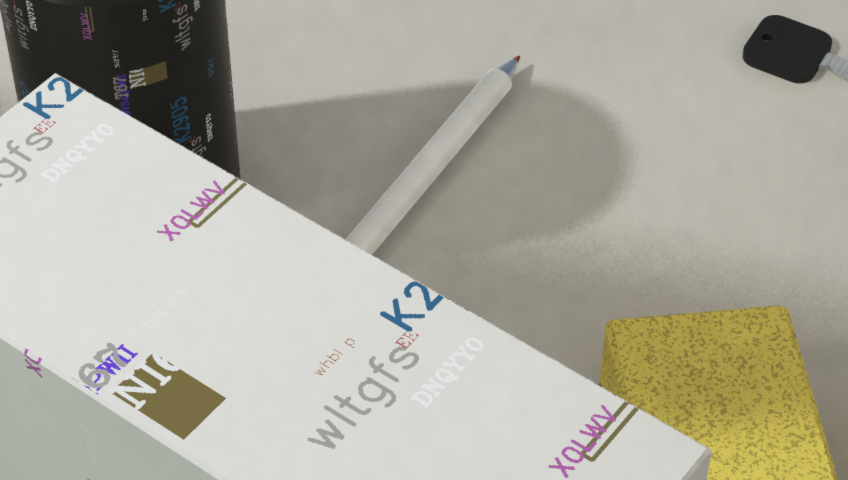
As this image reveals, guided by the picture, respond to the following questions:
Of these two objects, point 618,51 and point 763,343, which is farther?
point 618,51

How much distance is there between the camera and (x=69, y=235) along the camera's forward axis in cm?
44.1

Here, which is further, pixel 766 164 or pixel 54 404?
pixel 766 164

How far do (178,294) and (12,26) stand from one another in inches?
9.53

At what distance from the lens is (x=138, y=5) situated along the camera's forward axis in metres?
0.626

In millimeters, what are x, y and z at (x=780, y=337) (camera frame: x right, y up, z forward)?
(108, -29, 648)

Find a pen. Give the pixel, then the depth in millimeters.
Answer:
(433, 158), 734 millimeters

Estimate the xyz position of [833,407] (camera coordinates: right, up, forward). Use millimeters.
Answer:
(129, -53, 676)

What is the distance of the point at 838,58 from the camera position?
0.778 meters

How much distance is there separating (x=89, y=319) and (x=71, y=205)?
0.103ft

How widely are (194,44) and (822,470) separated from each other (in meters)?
0.226

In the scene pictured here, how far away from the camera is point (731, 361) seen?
641mm

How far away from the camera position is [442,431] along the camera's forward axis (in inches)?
16.07

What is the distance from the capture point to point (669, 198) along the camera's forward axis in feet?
2.411

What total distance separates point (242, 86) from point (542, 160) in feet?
0.370

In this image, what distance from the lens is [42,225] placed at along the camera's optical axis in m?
0.443

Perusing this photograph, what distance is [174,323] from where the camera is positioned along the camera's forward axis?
42.6 centimetres

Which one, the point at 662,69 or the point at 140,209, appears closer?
the point at 140,209
